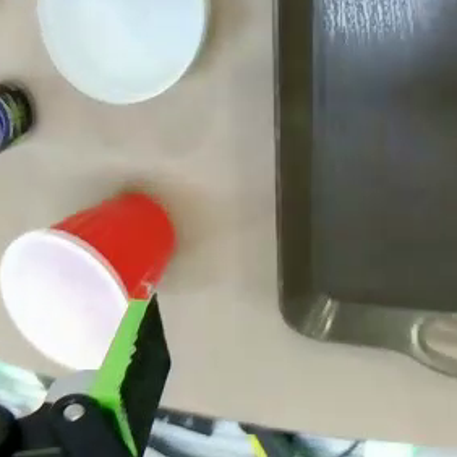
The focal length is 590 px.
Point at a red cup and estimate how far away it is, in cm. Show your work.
Pixel: (127, 229)
Endpoints: (94, 206), (164, 267)
Size in the image = √((164 − 94)² + (267 − 206)²) = 93 px
True size ≈ 6.5 cm
Distance = focal length × true size / size in the image = 590 × 6.5 / 93 = 41.2 cm
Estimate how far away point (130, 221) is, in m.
0.386
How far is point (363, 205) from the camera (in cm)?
38.9
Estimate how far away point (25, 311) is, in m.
0.353
